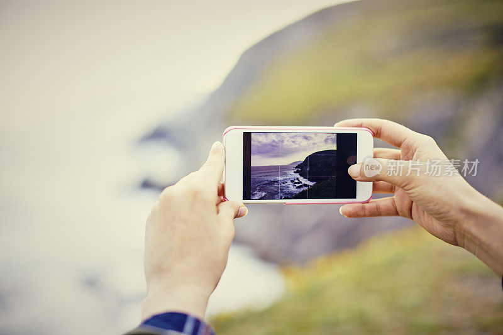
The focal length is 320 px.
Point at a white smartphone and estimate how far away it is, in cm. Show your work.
Location: (295, 164)
Edge pixels: (226, 164), (371, 156)
Size in the image = sqrt((371 - 226)**2 + (164 - 156)**2) = 145 px
Actual size ~ 13.8 cm
Distance = focal length * actual size / size in the image = 320 * 13.8 / 145 = 30.5 cm
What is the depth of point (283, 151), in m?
0.30
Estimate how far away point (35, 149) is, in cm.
34.9
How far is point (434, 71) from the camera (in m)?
0.39
